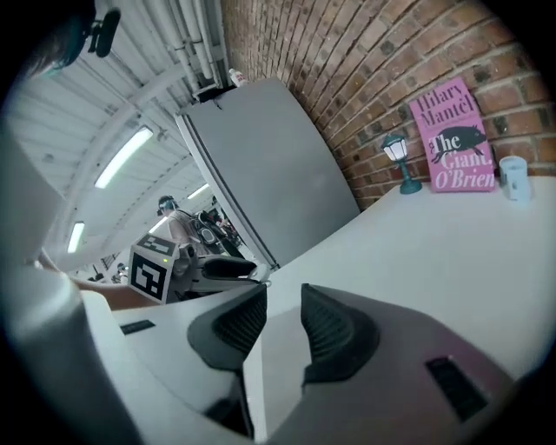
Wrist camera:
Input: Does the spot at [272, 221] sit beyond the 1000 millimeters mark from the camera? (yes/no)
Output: no
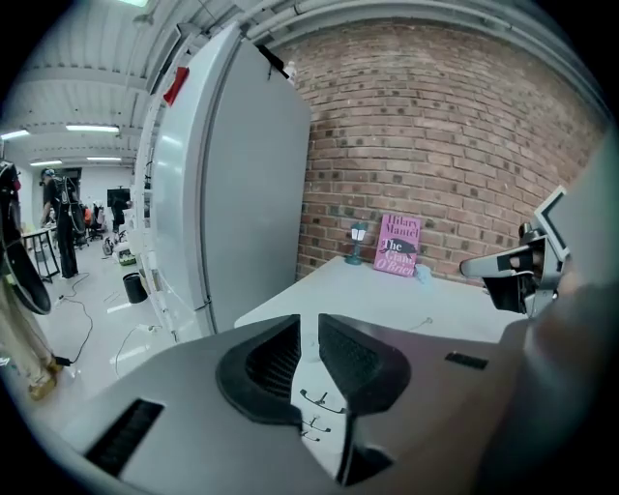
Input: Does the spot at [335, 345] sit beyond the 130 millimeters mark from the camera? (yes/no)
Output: no
